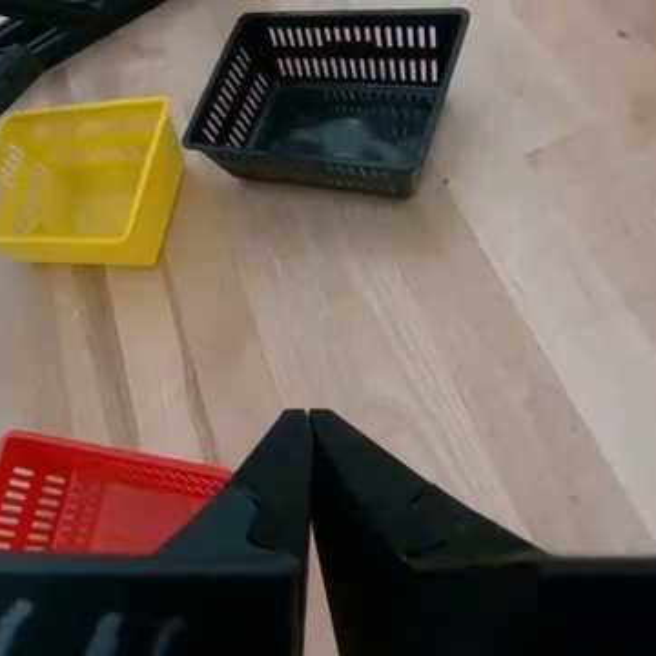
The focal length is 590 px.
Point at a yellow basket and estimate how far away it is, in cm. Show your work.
Location: (86, 157)
Opposite edges: (68, 263), (73, 106)
Size in pixels = sqrt((73 - 68)^2 + (263 - 106)^2) = 157 px
Real size ≈ 11.0 cm
Distance from the camera = focal length * real size / size in pixels = 590 * 11.0 / 157 = 41.3 cm
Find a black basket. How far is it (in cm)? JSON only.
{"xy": [316, 115], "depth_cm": 41.3}
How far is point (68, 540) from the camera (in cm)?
35.6
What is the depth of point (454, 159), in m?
0.36
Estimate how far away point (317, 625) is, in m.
0.29
